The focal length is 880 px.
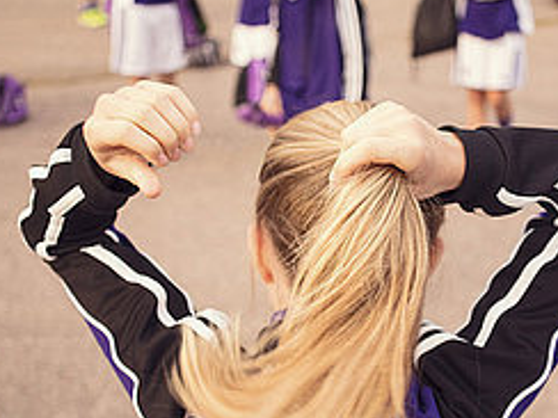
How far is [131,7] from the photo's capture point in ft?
19.0

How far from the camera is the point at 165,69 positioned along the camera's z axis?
5984 millimetres

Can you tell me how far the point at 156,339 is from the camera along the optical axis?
3.57 ft

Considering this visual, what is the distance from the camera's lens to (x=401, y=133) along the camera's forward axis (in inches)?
35.6

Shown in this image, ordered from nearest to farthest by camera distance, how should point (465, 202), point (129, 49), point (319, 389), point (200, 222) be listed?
point (319, 389), point (465, 202), point (200, 222), point (129, 49)

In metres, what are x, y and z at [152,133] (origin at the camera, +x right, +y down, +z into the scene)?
(-0.14, -0.08, 1.00)

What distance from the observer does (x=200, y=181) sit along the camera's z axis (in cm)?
522

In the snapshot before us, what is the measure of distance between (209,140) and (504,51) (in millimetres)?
1991

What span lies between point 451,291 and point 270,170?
2.90 meters

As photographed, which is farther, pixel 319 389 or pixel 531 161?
pixel 531 161

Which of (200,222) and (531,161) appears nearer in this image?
(531,161)

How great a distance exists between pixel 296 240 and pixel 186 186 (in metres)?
4.13

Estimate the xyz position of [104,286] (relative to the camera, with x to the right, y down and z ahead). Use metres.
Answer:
(-0.23, 0.10, 1.19)

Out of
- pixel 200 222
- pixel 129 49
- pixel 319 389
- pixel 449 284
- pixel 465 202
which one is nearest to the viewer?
pixel 319 389

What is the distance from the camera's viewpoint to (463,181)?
3.33 ft

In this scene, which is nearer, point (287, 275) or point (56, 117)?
point (287, 275)

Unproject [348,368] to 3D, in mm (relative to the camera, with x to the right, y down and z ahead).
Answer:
(69, 157, 855)

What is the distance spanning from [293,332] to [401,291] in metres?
0.11

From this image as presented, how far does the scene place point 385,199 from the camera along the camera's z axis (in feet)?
2.89

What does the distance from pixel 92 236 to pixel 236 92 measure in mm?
5078

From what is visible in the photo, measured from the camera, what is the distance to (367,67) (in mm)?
4344

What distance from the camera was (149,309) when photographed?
45.0 inches

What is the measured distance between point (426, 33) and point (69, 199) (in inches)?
159
